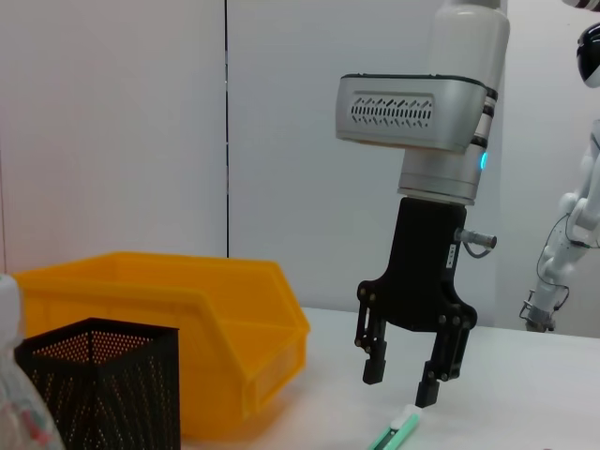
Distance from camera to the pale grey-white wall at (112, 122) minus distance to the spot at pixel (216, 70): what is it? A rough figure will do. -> approximately -19 centimeters
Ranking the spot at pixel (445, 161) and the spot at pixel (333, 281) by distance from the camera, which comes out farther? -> the spot at pixel (333, 281)
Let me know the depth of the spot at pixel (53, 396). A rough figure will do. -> approximately 30 centimeters
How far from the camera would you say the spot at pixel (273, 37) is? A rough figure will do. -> approximately 84 centimeters
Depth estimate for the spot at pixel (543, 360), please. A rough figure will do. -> approximately 63 centimeters
